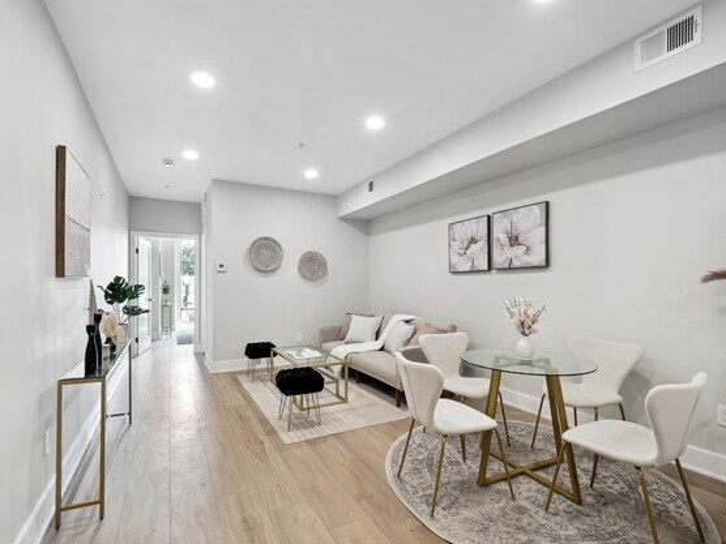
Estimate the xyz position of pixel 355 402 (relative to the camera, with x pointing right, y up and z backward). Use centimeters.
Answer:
(-8, -141, -381)

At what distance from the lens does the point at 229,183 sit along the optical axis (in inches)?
206

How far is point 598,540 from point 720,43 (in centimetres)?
259

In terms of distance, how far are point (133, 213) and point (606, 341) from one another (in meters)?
6.84

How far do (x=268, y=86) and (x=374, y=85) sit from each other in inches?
32.0

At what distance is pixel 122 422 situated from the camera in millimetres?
3202

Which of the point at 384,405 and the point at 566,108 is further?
the point at 384,405

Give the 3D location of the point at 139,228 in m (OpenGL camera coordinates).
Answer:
(-3.84, 0.73, -6.10)

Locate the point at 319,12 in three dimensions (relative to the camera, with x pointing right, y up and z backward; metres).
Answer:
(-0.25, 1.45, -2.07)

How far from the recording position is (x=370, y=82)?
277 centimetres

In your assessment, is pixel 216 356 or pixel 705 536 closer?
pixel 705 536

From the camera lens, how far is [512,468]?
2.39 m

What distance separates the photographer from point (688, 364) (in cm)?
252

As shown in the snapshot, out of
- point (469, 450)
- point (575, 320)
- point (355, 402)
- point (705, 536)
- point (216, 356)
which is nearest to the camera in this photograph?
point (705, 536)

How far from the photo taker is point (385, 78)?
8.93 feet

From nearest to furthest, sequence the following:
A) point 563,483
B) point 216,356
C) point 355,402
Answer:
point 563,483 → point 355,402 → point 216,356

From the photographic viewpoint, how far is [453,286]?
444cm

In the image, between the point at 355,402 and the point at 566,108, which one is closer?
the point at 566,108

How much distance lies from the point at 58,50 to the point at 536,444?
4.24 metres

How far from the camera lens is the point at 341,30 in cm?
222

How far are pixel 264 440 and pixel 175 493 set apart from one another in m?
0.84

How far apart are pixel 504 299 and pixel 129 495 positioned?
11.6 feet

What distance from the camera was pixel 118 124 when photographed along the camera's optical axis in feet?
11.2
